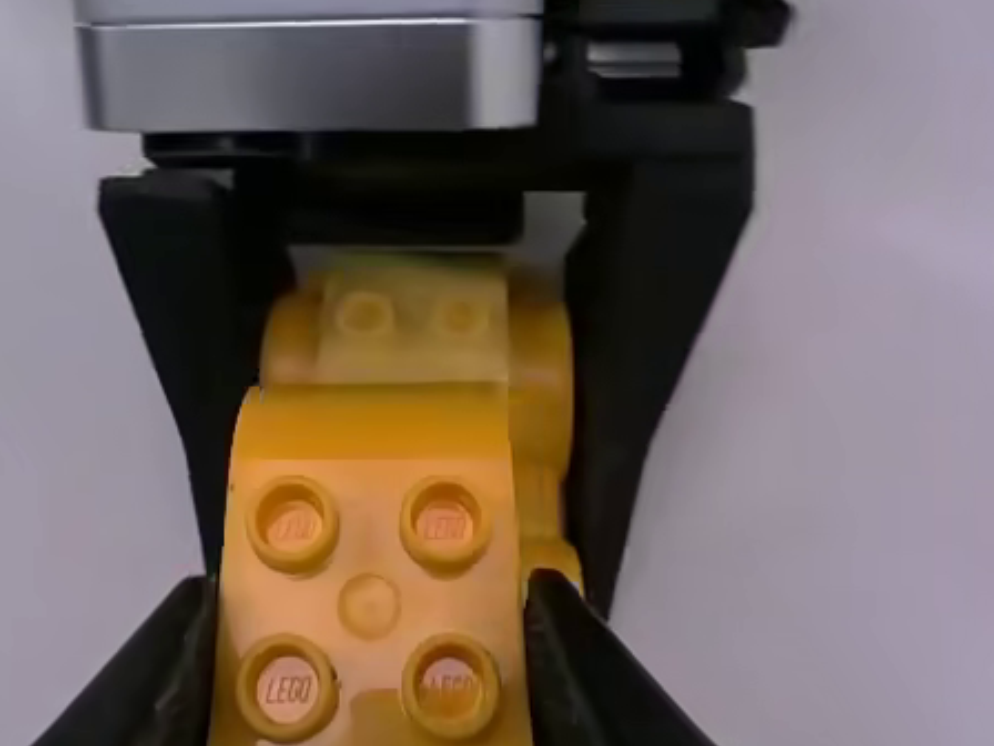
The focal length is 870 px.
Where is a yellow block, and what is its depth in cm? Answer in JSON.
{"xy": [369, 696], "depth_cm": 8.4}
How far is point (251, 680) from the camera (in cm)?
8.5
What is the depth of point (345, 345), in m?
0.141
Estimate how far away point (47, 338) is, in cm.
20.1
